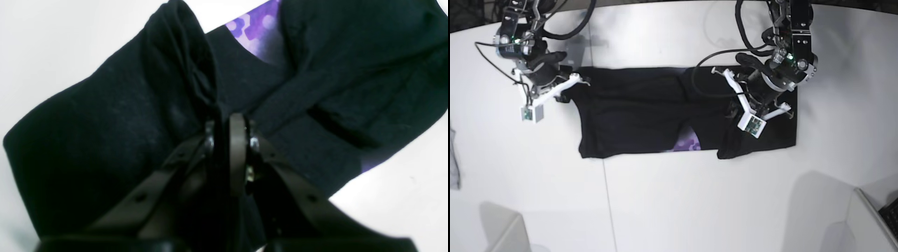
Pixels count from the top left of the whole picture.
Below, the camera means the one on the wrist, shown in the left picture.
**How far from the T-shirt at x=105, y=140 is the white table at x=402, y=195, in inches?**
Close to 9.5 inches.

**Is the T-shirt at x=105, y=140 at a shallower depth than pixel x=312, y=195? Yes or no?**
no

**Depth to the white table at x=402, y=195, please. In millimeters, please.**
It's 156 millimeters away.

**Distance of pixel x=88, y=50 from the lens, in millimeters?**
That's 173 millimeters.

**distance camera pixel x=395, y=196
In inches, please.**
Its depth is about 6.1 inches.

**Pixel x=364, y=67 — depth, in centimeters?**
Its depth is about 14.9 centimeters.

